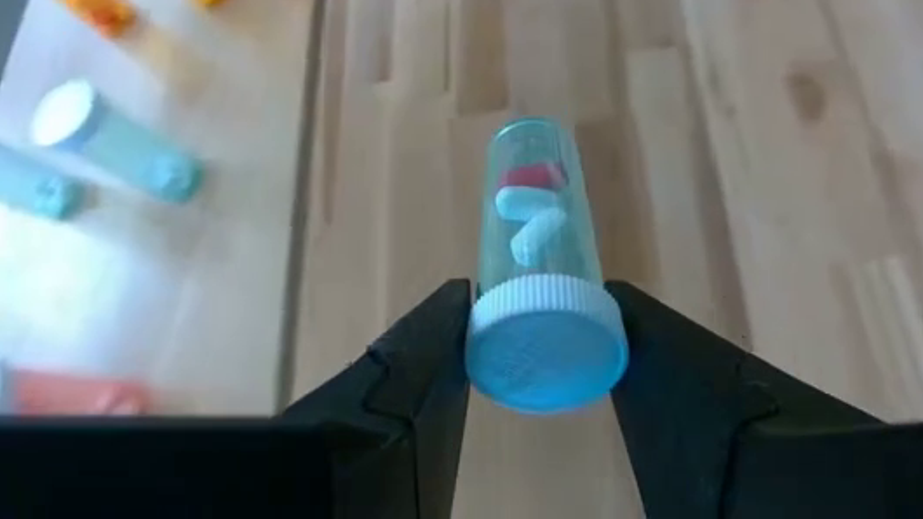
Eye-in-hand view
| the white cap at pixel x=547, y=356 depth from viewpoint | 86 millimeters |
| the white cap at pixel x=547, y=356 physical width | 24 millimeters |
